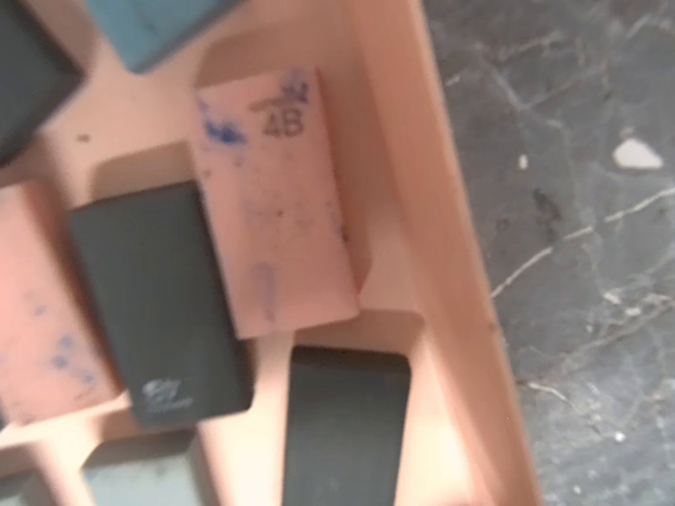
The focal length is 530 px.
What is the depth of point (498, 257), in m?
0.11
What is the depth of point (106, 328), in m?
0.11
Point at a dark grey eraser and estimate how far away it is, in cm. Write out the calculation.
Pixel: (340, 460)
Endpoints: (285, 454), (400, 462)
Size in pixels = sqrt((400 - 285)^2 + (462 - 454)^2) = 115 px
True size: about 2.6 cm
Depth = focal length * true size / size in pixels = 530 * 2.6 / 115 = 12.0 cm
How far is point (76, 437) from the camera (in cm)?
12.7
